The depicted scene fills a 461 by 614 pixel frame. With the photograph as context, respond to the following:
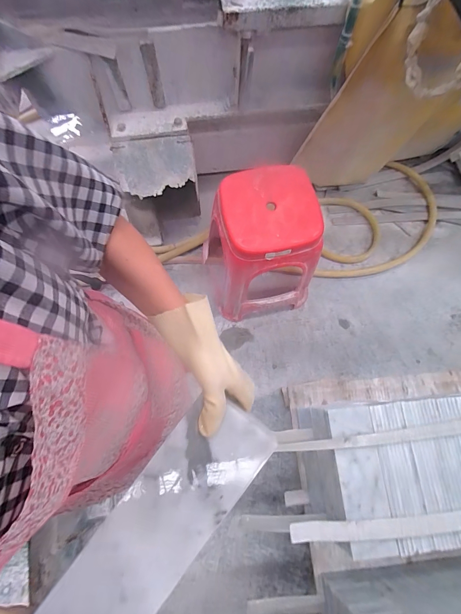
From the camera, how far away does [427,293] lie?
4.379 feet

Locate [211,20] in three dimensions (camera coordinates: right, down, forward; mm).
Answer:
(-55, -836, 878)

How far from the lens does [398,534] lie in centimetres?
65.2

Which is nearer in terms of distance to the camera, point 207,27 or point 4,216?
point 4,216

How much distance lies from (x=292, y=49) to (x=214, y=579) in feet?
5.706

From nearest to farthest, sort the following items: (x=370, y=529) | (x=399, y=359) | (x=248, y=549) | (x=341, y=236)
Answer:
(x=370, y=529) → (x=248, y=549) → (x=399, y=359) → (x=341, y=236)

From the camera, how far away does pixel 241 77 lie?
100.2 centimetres

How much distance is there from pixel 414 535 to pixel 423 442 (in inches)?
7.62

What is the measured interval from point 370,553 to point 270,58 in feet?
4.612

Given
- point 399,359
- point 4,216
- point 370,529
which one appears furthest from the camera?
point 399,359

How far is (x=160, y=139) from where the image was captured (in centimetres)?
104.2

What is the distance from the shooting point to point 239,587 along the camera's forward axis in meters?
0.991

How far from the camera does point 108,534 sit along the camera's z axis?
0.326 meters

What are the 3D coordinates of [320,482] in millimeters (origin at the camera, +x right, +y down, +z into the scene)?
(252, 493, 846)

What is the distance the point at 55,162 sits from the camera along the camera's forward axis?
0.241 m

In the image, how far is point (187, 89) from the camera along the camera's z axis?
1.073 meters

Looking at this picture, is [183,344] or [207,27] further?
[207,27]

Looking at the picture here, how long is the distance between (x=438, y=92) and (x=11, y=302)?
92.9 cm

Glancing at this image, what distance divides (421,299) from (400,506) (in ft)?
3.070

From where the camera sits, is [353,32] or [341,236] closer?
[353,32]

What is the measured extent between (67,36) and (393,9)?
2.862ft

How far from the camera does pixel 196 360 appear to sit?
1.119ft

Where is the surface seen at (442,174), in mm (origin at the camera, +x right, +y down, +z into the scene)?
(1098, -687, 1564)
